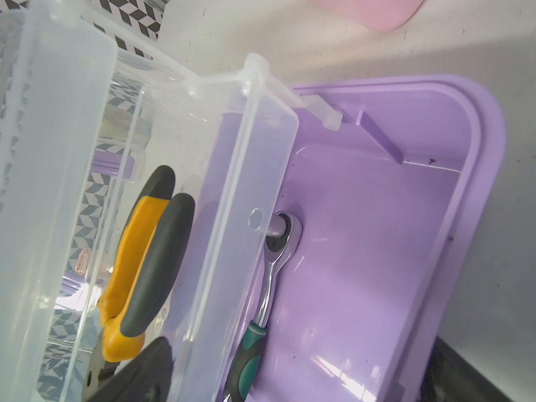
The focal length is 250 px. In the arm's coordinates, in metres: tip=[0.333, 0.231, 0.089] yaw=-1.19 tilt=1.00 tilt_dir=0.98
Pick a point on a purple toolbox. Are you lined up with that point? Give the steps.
Purple toolbox: pixel (385, 244)
Where the gripper would land if it went straight down: (362, 326)
Gap right in the image ≈ 0.018 m
Gap up in the image ≈ 0.043 m
Image right, in the arm's axes = (cos(yaw), sin(yaw)) = (cos(-1.19), sin(-1.19)) = (0.372, -0.928)
Image up, in the arm's axes = (-sin(yaw), cos(yaw)) = (0.928, 0.372)
Move = gap right × image right + gap up × image up = 0.018 × (0.372, -0.928) + 0.043 × (0.928, 0.372) = (0.047, -0.001) m
Goal = tip + move = (0.333, 0.231) + (0.047, -0.001) = (0.380, 0.230) m
Distance to move = √(0.047² + (-0.001)²) = 0.047 m
Lined up (within 0.02 m)? 0.047 ≥ 0.02, so no
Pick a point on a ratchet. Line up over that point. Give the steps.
Ratchet: pixel (265, 292)
Where the gripper would land if it went straight down: (362, 326)
Gap right in the image ≈ -0.070 m
Gap up in the image ≈ 0.016 m
Image right, in the arm's axes = (cos(yaw), sin(yaw)) = (cos(-1.19), sin(-1.19)) = (0.372, -0.928)
Image up, in the arm's axes = (-sin(yaw), cos(yaw)) = (0.928, 0.372)
Move = gap right × image right + gap up × image up = -0.070 × (0.372, -0.928) + 0.016 × (0.928, 0.372) = (-0.011, 0.071) m
Goal = tip + move = (0.333, 0.231) + (-0.011, 0.071) = (0.322, 0.302) m
Distance to move = √((-0.011)² + 0.071²) = 0.072 m
Already lined up (within 0.02 m)? 0.072 ≥ 0.02, so no
